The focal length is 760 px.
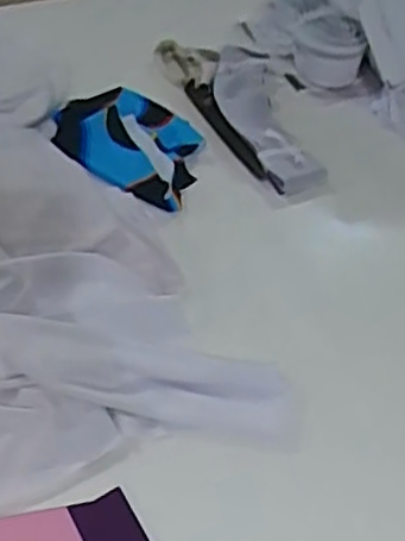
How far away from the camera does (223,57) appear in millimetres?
1009

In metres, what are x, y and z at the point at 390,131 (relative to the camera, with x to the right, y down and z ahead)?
(0.229, -0.167, 1.007)

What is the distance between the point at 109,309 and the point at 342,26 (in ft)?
1.757

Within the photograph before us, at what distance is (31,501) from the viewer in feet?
1.928

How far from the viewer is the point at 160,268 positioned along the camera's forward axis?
776 millimetres

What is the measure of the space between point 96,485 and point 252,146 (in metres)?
0.461

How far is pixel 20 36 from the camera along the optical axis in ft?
3.590

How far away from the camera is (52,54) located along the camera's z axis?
1.140 meters

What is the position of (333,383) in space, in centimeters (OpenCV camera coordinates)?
(12.2, 10.7, 72.0)

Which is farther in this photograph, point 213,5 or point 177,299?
point 213,5

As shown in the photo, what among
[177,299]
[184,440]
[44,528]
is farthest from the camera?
[177,299]

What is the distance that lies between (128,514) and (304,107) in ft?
1.968

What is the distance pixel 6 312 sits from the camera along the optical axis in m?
0.695

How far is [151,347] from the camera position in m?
0.703

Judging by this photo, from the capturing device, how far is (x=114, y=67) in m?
1.208

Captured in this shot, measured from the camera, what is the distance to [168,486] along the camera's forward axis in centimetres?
62.6

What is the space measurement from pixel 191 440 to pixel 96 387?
0.098 m

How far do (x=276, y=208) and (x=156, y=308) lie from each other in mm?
230

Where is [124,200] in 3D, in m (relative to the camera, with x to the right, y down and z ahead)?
(-0.087, -0.075, 0.841)

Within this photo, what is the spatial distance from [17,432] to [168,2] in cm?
76.1

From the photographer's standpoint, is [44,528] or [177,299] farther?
[177,299]

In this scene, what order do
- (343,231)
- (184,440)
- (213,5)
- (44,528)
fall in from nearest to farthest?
1. (44,528)
2. (184,440)
3. (343,231)
4. (213,5)

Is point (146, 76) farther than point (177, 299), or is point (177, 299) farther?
point (146, 76)
